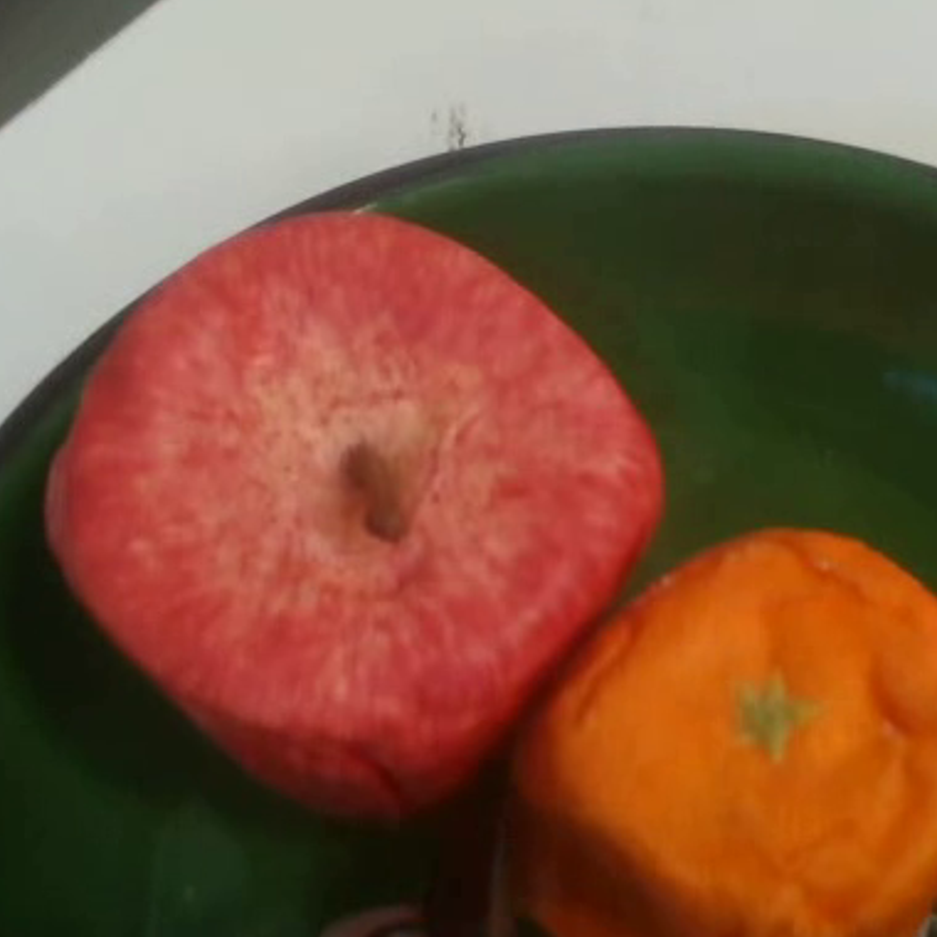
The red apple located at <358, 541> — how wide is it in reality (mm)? 65 millimetres
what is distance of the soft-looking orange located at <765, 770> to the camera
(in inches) 6.6 inches
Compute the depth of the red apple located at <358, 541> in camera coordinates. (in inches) 6.7 inches
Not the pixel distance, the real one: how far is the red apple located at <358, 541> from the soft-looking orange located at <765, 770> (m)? 0.053 metres
